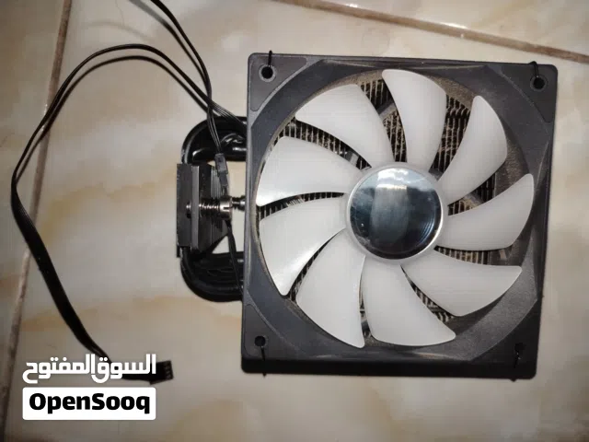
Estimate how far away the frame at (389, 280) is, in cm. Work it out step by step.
Opposite edges: (399, 57), (399, 375)
Physical size ≈ 13.5 cm
Size in pixels = 375 - 57 = 318 px
Focal length ≈ 410 px
Distance = focal length * physical size / size in pixels = 410 * 13.5 / 318 = 17.4 cm
